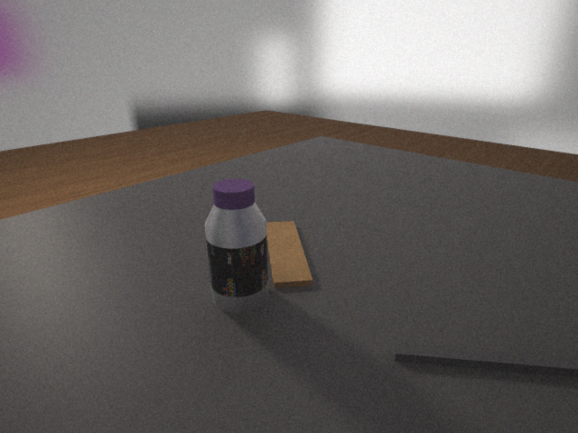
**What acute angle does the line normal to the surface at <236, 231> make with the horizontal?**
28 deg

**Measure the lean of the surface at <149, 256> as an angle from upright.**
90 deg

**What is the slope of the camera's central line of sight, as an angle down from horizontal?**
25 deg

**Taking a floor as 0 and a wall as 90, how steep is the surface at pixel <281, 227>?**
0 deg

